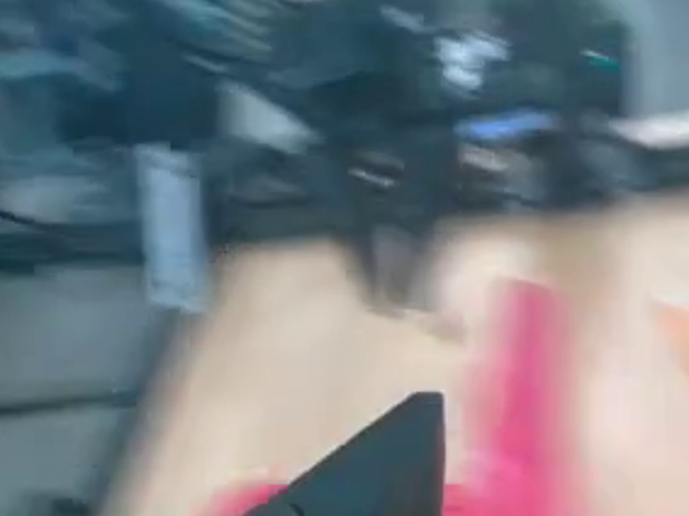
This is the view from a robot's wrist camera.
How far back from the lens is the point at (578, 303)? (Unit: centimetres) about 63.0 cm
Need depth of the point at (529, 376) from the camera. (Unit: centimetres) about 55.9 cm
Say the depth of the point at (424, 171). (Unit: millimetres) about 417 mm
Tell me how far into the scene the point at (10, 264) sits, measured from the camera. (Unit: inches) about 33.0 in
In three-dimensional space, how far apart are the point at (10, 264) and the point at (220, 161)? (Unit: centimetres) about 23.9 cm
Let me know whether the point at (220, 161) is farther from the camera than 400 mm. yep
